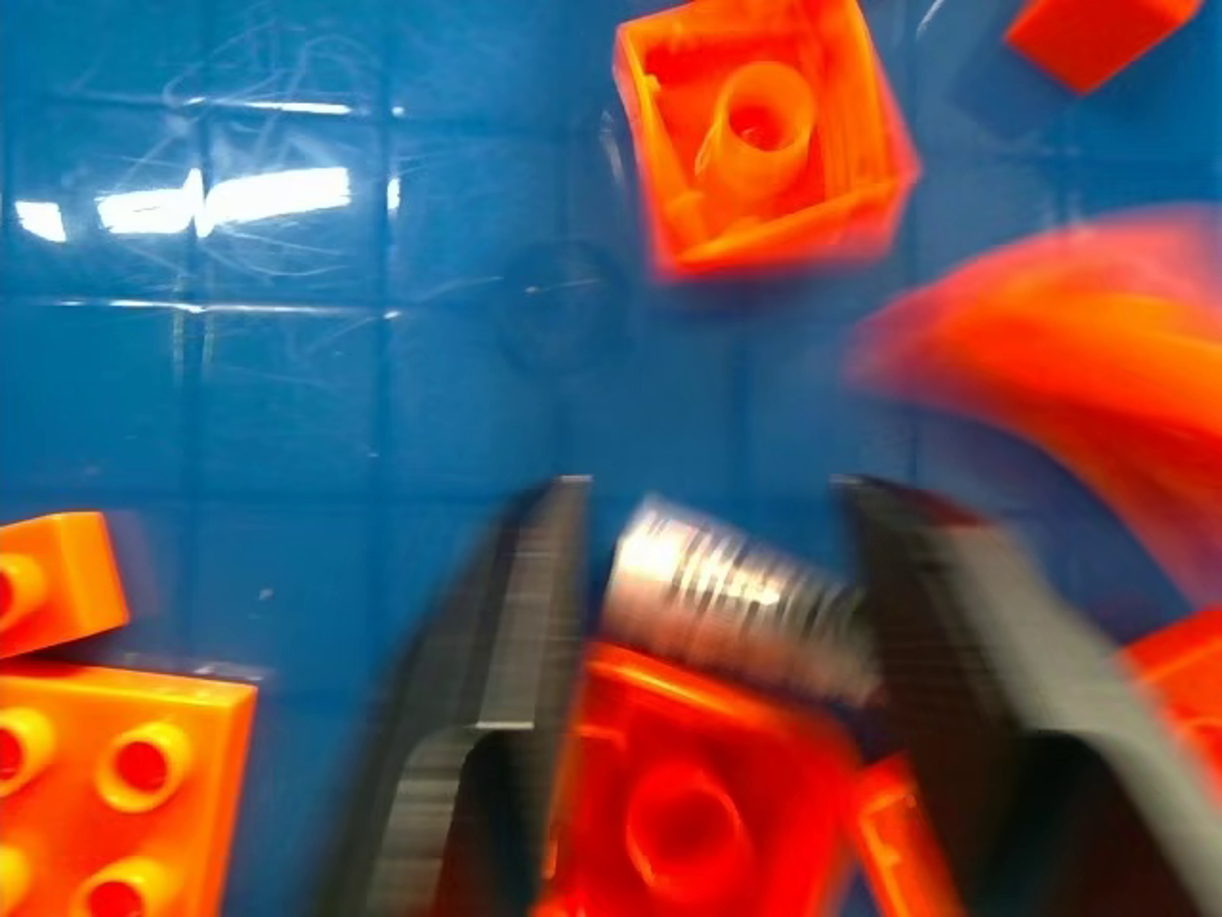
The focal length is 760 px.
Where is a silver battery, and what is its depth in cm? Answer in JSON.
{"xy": [701, 597], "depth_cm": 10.7}
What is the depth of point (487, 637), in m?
0.073
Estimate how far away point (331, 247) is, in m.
0.119
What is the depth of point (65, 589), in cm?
10.0
